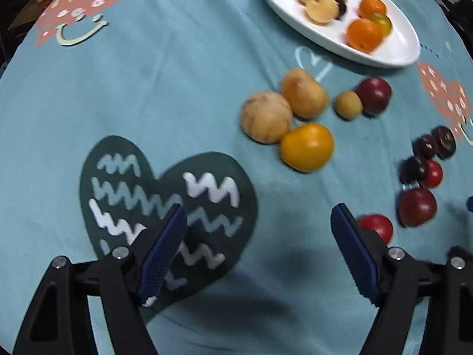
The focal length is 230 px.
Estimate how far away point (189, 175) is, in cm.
16.5
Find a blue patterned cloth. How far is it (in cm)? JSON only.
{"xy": [191, 39], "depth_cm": 21.6}
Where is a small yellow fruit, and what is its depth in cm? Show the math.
Pixel: (347, 104)
Edge pixels: (340, 93), (356, 117)
Size in pixels = sqrt((356 - 340)**2 + (117 - 93)**2) = 29 px
Physical size ~ 2.6 cm
Distance = focal length * physical size / size in pixels = 230 * 2.6 / 29 = 20.6 cm
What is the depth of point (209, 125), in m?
0.184
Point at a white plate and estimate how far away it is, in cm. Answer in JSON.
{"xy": [400, 49], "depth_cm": 27.5}
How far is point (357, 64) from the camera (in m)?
0.249
